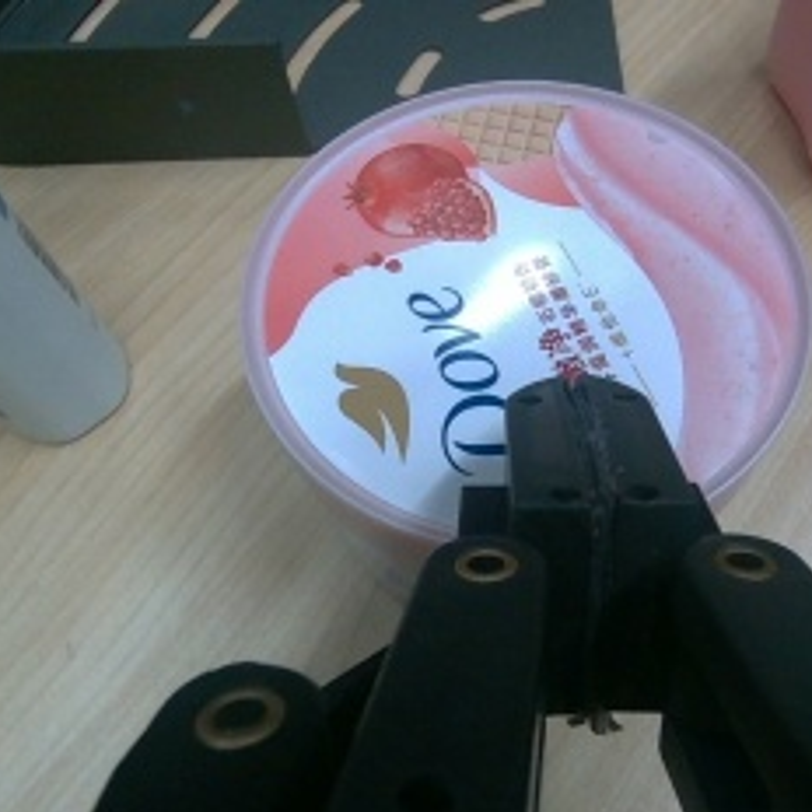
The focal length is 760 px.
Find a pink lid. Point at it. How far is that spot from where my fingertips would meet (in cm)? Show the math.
Where the fingertips would meet: pixel (565, 471), depth ≈ 11.4 cm
Pink lid: pixel (523, 236), depth ≈ 12.3 cm
Ahead = object depth - fingertip depth = 12.3 - 11.4 = 0.9 cm
Right of the fingertips ≈ -0.6 cm
Down from the fingertips ≈ -3.7 cm
Total distance = √(ahead² + right² + down²) = √(0.9² + (-0.6)² + (-3.7)²) = 3.9 cm
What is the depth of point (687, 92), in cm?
24.9
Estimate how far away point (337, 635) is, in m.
0.172
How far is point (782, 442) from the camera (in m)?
0.192
